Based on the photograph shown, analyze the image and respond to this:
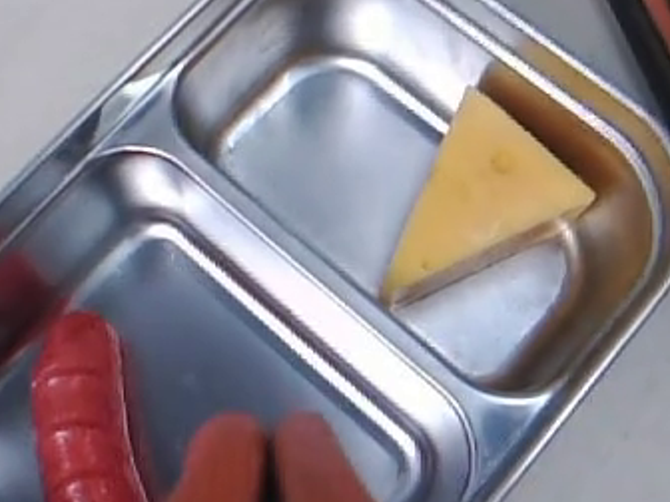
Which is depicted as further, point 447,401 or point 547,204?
point 547,204

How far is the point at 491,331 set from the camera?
32.2 cm

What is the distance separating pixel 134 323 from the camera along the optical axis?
12.51 inches

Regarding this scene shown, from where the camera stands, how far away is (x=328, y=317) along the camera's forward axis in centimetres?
29.5

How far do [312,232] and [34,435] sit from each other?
0.361 feet

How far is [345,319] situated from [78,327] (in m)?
0.084

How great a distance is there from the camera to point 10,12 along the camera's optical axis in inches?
13.72

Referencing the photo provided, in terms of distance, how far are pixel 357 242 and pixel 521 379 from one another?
0.223 ft

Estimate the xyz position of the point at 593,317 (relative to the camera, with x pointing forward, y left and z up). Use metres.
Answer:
(0.299, -0.076, -0.020)

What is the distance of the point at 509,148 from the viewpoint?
0.996 ft

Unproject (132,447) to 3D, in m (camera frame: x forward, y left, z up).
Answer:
(0.299, 0.062, -0.060)

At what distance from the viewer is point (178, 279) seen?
1.055 feet

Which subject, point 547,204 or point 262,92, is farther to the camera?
point 262,92

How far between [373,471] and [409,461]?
0.012m

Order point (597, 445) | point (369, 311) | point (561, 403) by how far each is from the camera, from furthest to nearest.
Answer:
point (597, 445)
point (369, 311)
point (561, 403)

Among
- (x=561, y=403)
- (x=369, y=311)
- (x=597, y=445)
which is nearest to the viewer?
(x=561, y=403)

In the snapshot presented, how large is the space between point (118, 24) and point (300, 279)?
12.8 cm

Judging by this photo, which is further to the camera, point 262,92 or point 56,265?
point 262,92

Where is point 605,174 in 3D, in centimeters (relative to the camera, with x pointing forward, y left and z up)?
(29.9, -8.0, 2.3)

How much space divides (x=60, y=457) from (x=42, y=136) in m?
0.117

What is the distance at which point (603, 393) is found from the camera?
31.9cm

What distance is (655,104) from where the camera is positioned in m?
0.346

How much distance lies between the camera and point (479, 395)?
0.879 feet
